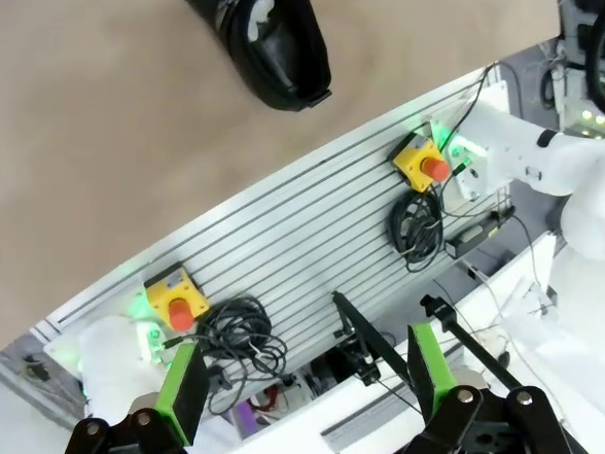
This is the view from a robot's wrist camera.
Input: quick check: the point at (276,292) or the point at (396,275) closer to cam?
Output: Going with the point at (276,292).
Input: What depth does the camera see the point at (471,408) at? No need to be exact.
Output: Estimated at 0.09 m.
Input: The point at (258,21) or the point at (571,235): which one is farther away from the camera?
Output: the point at (571,235)
